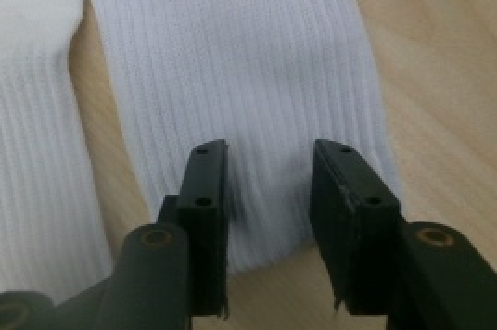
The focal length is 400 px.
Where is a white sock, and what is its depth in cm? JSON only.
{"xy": [242, 62], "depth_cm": 11.5}
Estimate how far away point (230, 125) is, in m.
0.098
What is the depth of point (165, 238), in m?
0.069
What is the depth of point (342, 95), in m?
0.112
